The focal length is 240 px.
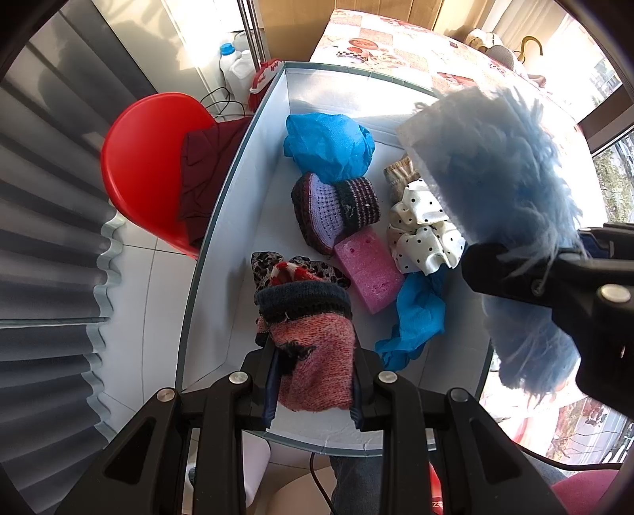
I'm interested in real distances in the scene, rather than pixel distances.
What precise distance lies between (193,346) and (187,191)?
46.1cm

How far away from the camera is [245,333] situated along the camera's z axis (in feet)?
0.728

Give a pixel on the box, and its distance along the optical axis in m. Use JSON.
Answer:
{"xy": [221, 246], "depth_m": 0.160}

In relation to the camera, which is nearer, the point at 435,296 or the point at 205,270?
the point at 205,270

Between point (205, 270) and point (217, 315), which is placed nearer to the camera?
point (205, 270)

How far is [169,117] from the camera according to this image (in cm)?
37.6

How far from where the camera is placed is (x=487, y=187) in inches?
2.04

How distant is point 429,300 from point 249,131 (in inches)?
7.62

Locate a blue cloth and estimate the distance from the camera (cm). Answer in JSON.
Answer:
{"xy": [329, 146], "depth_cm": 17.9}

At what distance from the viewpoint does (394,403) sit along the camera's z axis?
0.209ft

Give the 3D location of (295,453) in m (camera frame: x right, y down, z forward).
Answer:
(-0.055, 0.667, 0.701)

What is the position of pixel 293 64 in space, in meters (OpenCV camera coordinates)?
(-0.016, -0.187, 0.163)

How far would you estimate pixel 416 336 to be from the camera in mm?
155

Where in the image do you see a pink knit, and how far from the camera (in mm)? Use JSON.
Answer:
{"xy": [312, 356], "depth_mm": 81}

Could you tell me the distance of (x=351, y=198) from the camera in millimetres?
190

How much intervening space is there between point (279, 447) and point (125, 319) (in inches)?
31.85

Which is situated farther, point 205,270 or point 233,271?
point 233,271

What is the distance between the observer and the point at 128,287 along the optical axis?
819mm

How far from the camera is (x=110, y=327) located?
2.615 ft

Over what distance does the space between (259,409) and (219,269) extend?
120 mm
